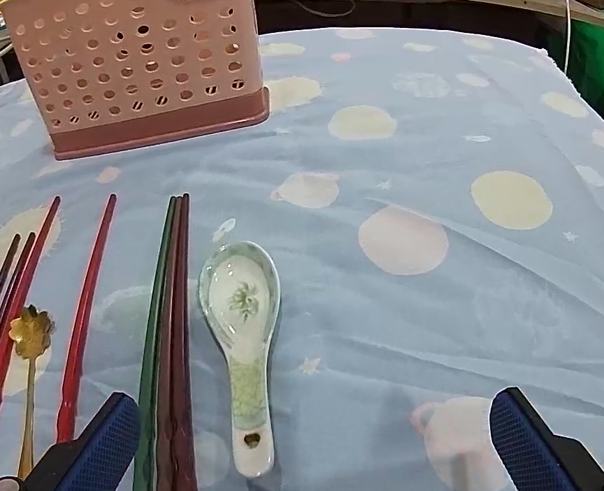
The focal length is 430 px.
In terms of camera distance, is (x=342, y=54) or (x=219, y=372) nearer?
(x=219, y=372)

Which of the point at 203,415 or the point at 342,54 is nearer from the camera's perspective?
the point at 203,415

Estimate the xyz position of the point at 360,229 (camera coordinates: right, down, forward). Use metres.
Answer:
(0.031, -0.009, 0.231)

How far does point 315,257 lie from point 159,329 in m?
0.085

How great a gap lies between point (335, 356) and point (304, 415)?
3.0cm

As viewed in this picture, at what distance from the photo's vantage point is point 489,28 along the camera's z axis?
69.5cm

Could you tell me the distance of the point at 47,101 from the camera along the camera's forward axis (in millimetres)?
286

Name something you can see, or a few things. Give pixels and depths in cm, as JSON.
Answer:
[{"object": "white spoon", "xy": [244, 338], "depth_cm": 18.4}, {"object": "blue planet-print cloth", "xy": [454, 240], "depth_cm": 22.1}]

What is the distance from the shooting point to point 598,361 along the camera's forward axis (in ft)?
0.533

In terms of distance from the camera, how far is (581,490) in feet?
0.194

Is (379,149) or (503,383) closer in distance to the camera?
(503,383)

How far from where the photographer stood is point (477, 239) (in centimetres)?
22.0

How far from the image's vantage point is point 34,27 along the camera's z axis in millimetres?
240

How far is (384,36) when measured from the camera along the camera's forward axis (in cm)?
45.1

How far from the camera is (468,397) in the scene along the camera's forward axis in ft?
0.524

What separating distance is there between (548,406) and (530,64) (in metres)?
0.403

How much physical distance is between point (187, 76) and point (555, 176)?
0.875 ft

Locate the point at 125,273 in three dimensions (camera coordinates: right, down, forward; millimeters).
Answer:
(-96, 14, 223)
